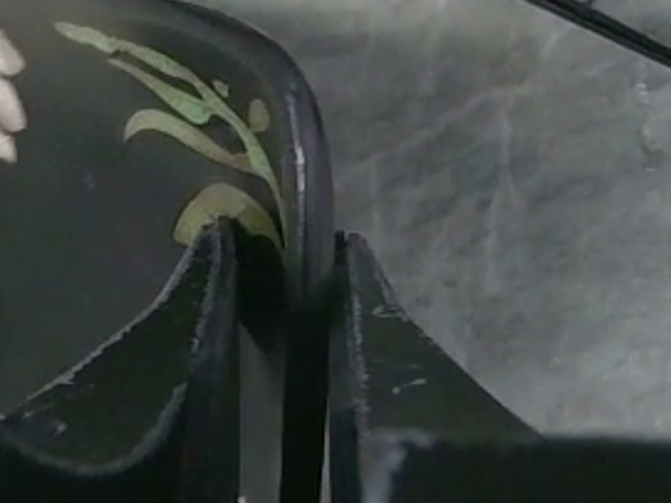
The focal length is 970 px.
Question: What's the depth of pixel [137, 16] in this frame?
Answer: 20.3cm

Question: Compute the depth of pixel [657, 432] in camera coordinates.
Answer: 25.2cm

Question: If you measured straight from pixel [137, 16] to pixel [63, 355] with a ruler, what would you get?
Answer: 8.5cm

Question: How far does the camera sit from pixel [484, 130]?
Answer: 23.4cm

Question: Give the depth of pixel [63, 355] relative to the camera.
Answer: 23.8cm

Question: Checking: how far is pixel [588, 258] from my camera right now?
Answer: 24.1cm

